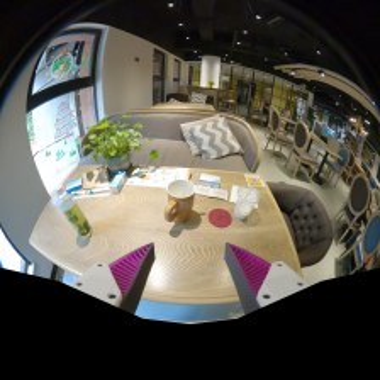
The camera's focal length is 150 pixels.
What's the depth of the round red coaster near x=219, y=218 in this frame? In millimeters, please. Answer: 533
how far away is the tan paper cup near x=180, y=202 from the round red coaster near x=219, y=218
In millimeters, please. Answer: 182
I need the actual distance from pixel x=207, y=72 to the pale wooden table near x=170, y=255, not the on-screen one. In millimeters, please. Answer: 5333
Pixel x=165, y=248 is how far from pixel x=248, y=114? In millimeters, please. Answer: 6115
whether the tan paper cup near x=180, y=202 is farther from the viewer than pixel x=248, y=114 Answer: Nope
Distance of pixel x=211, y=149 relative to pixel x=212, y=192? In millimeters, please. Answer: 758
